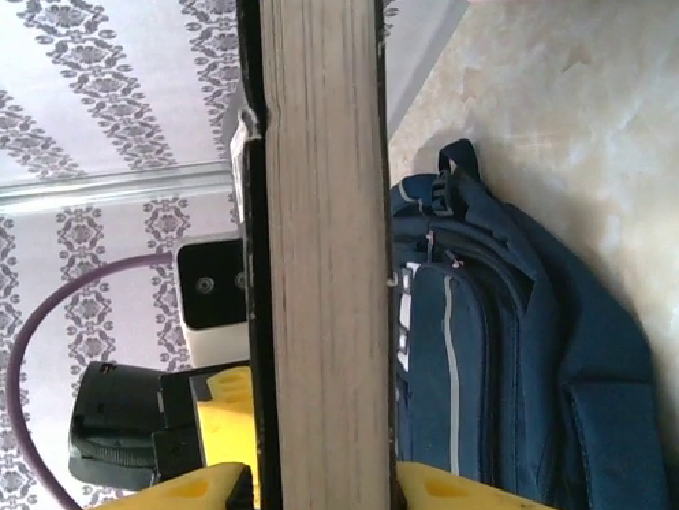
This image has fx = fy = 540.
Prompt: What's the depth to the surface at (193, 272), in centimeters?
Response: Approximately 24.3 centimeters.

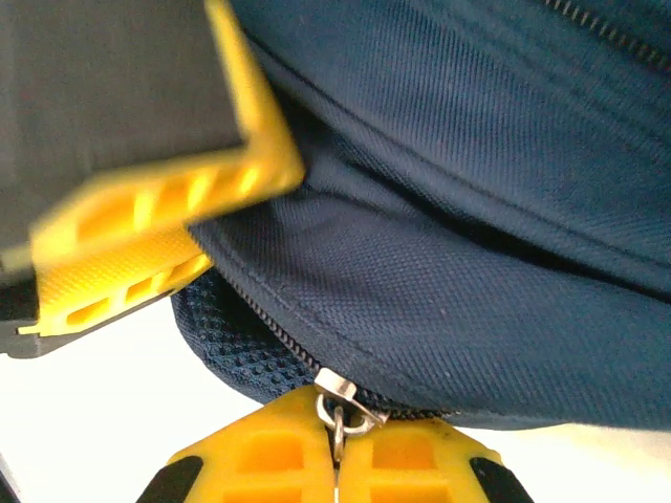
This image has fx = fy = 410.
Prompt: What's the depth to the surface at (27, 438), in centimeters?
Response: Approximately 21.1 centimeters.

